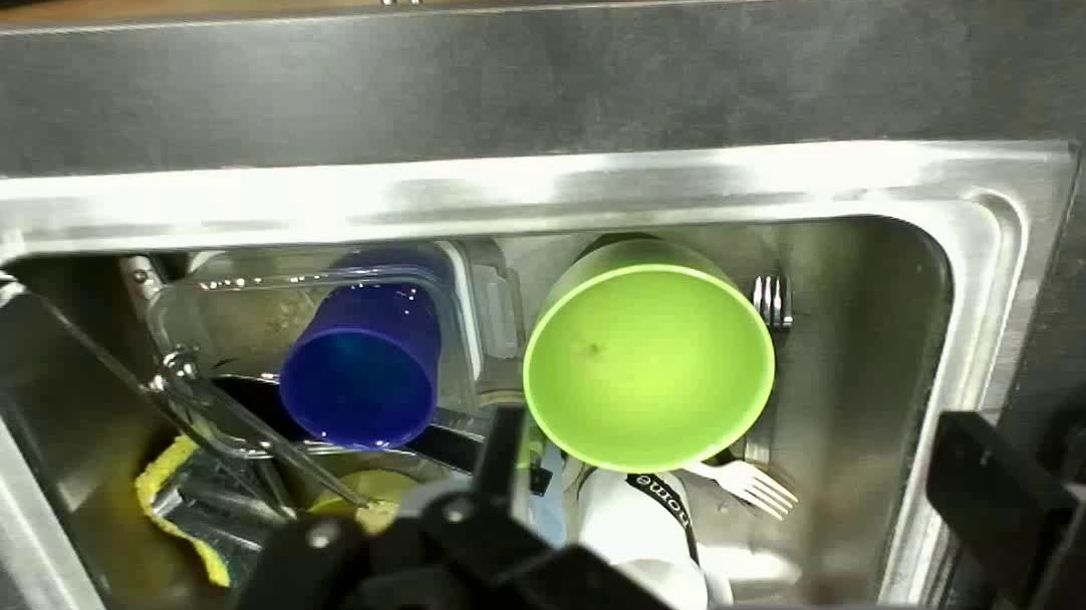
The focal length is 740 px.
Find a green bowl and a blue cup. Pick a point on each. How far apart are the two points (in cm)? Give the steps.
Green bowl: pixel (649, 366), depth ≈ 47.9 cm
Blue cup: pixel (359, 368), depth ≈ 44.1 cm
Offset across the image ≈ 17.7 cm
Depth offset = 47.9 - 44.1 = 3.8 cm
Distance = √(offset across the image² + depth offset²) = √(17.7² + 3.8²) = 18.1 cm
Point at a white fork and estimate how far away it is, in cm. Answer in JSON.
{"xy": [739, 477], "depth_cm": 56.5}
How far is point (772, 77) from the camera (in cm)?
30.6
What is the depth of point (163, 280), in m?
0.458
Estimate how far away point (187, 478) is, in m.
0.481
